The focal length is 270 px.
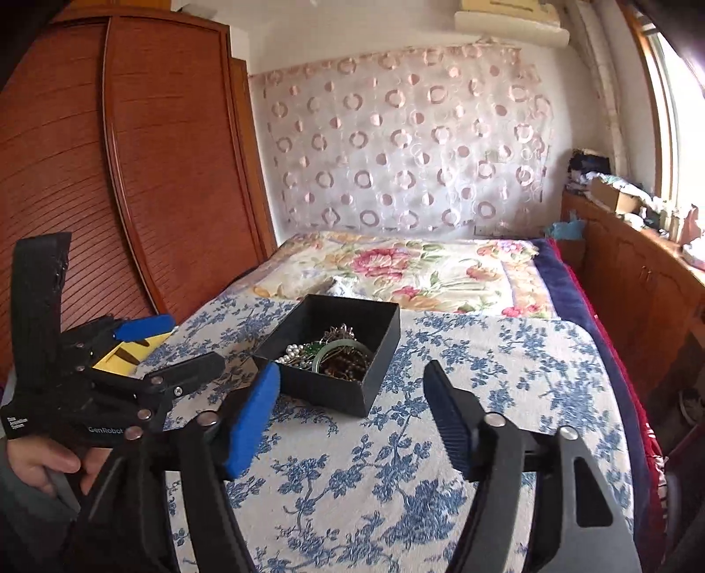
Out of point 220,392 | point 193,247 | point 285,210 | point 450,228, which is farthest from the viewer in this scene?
point 285,210

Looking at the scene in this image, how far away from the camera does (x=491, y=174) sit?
5.461 feet

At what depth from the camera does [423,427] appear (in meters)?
0.234

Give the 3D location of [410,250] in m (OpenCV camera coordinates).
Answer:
(0.291, -0.231, 1.295)

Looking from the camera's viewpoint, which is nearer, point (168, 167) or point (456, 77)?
point (168, 167)

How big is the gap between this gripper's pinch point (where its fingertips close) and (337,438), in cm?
14.8

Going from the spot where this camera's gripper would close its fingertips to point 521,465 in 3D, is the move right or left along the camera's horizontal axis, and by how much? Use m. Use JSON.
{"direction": "right", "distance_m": 0.044}

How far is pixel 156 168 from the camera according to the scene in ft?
2.425

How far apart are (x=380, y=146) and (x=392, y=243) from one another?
38.10 inches

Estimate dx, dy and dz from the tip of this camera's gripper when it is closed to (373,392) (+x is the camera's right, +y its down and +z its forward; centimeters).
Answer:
(2.2, 5.9, 13.2)

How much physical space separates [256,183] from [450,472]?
2384 millimetres

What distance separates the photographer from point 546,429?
0.629 ft

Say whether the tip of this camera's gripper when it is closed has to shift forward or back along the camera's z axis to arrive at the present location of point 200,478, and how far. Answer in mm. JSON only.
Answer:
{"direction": "back", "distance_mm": 76}

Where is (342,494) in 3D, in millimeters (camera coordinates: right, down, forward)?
(-7, 167, 186)

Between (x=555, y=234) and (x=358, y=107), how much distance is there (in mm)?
1640

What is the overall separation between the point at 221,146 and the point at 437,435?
138.1 cm

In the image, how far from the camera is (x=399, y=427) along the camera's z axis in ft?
0.783

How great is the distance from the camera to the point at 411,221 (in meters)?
2.065

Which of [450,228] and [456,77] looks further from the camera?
[450,228]

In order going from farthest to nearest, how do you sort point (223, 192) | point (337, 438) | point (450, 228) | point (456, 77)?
point (450, 228) > point (456, 77) > point (223, 192) > point (337, 438)

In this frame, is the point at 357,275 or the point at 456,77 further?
the point at 456,77

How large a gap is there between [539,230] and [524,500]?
2133mm

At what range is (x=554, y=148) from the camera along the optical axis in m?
1.360

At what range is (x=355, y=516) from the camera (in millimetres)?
167

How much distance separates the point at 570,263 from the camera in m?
1.319

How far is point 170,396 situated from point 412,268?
3.652 feet

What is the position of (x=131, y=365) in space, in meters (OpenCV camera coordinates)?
(-0.564, 0.174, 0.515)
